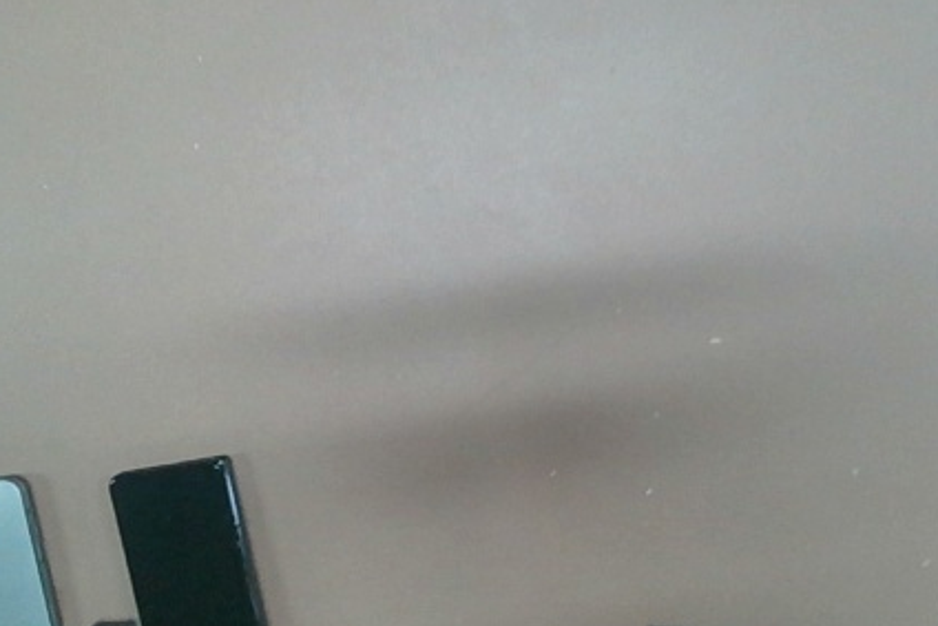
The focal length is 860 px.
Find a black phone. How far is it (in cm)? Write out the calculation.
Position in the image: (175, 509)
Endpoints: (137, 606), (256, 580)
Size in pixels = sqrt((256 - 137)^2 + (606 - 580)^2) = 122 px
Real size: about 7.4 cm
Distance = focal length * real size / size in pixels = 860 * 7.4 / 122 = 52.2 cm
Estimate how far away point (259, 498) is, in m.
0.497
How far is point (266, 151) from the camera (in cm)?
46.9
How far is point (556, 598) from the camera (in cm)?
49.6
